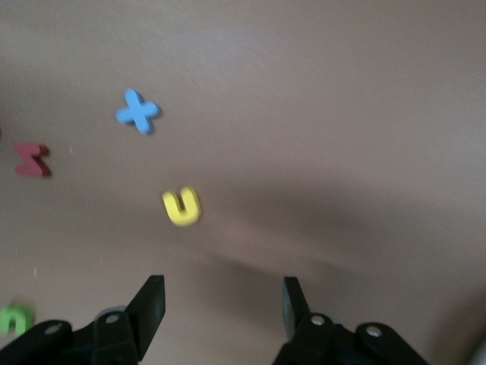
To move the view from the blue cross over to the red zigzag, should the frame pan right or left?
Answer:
Left
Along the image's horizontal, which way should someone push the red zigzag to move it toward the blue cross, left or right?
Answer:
Right
